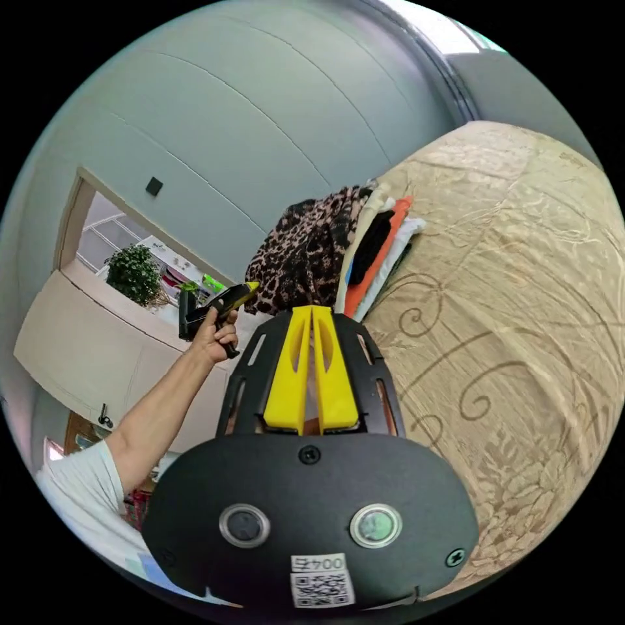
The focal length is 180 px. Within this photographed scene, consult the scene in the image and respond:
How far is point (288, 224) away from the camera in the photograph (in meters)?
0.656

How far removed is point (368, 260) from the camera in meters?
0.392

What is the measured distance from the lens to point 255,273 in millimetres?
590
